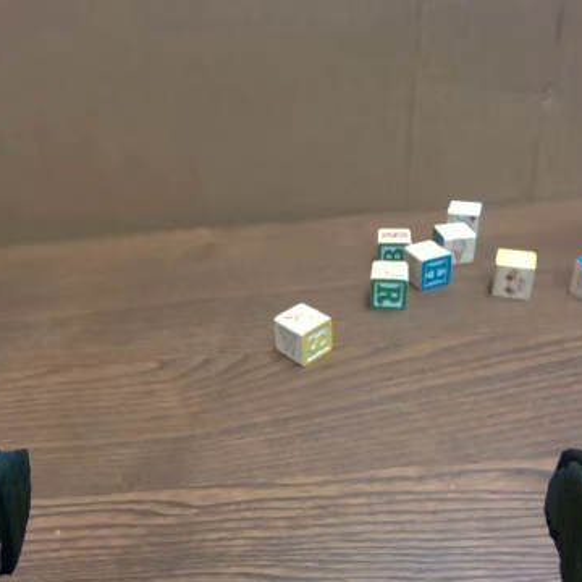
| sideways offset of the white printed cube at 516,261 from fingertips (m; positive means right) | +0.205 |
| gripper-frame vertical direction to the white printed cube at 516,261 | down |
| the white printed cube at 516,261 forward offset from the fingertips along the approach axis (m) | 0.330 |
